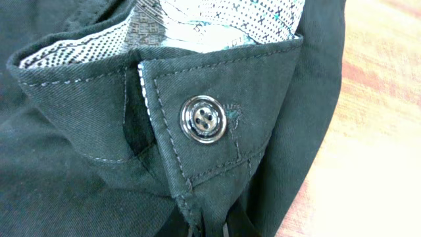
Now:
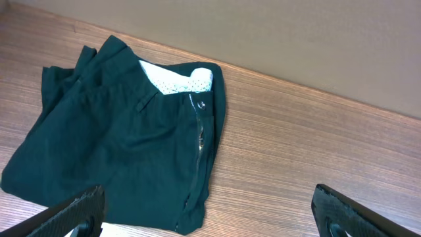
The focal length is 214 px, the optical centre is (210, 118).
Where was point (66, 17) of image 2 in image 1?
out of view
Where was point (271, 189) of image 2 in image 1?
out of view
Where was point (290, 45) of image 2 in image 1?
out of view
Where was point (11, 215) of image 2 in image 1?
out of view
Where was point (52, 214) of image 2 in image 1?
on the gripper
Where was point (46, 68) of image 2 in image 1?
out of view
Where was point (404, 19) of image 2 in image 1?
out of view
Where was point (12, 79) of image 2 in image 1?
out of view
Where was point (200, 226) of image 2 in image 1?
out of view
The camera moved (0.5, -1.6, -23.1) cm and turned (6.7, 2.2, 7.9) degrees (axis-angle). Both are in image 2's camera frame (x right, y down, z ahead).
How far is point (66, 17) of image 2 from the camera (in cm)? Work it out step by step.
In image 1: out of view, so can't triangulate
Depth by eye ≈ 44.1 cm
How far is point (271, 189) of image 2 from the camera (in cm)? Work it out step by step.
In image 1: out of view, so can't triangulate
Depth by eye ≈ 34.3 cm
